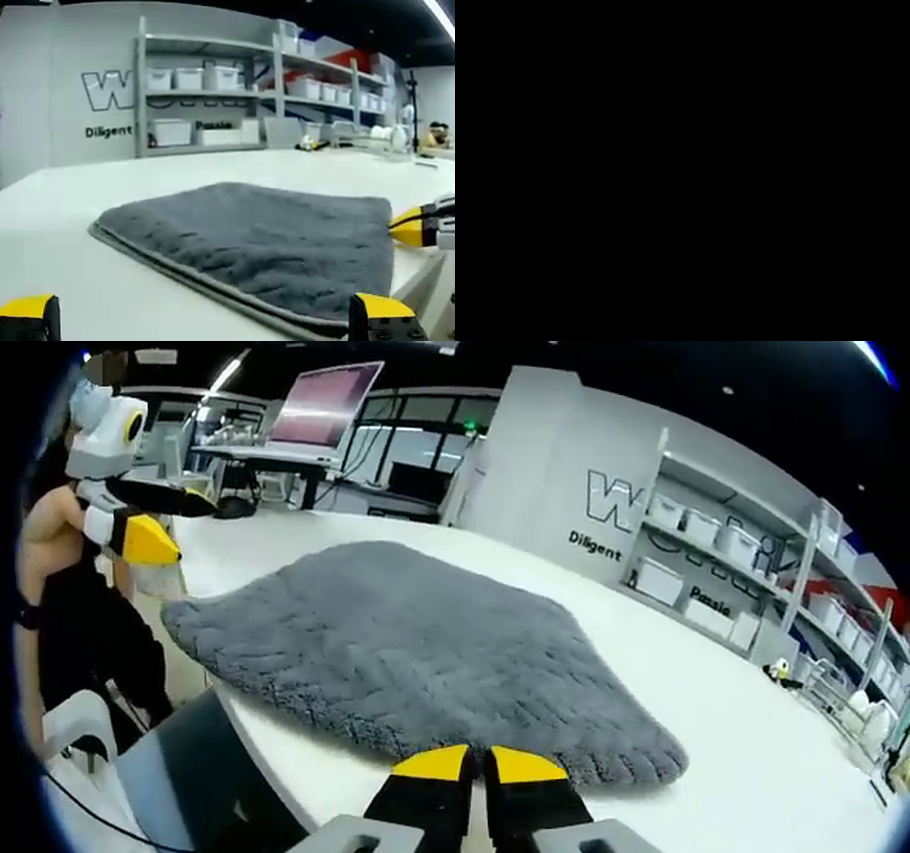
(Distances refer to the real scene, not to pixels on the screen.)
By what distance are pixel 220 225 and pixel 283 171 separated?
1.590ft

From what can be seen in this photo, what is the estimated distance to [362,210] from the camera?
0.34 meters

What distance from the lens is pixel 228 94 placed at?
2526 millimetres

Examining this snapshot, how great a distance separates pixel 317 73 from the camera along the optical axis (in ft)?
11.79

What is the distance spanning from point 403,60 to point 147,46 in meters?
5.60

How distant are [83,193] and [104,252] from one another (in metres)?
0.33

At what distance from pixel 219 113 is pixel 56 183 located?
2.70 metres

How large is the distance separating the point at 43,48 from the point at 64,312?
115.58 inches

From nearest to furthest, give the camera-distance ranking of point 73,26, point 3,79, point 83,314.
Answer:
point 83,314
point 3,79
point 73,26

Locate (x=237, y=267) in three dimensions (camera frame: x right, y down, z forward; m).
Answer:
(0.009, 0.082, 0.205)

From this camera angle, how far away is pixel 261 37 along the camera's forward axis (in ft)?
11.06

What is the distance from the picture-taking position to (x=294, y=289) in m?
0.17

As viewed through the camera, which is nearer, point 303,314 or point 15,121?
point 303,314

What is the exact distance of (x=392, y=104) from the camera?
13.492 ft

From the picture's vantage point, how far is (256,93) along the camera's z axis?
2728 mm

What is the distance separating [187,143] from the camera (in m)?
2.68

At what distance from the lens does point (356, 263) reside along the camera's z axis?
0.20 m

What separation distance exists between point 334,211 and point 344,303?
0.665ft

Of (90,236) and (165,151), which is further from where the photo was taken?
(165,151)

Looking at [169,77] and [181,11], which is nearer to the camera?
[169,77]

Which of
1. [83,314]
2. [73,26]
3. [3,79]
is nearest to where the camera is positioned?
[83,314]

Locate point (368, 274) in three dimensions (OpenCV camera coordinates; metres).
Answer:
(0.124, 0.086, 0.183)

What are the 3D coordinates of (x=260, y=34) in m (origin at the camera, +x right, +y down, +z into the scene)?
(0.511, -1.992, 3.354)
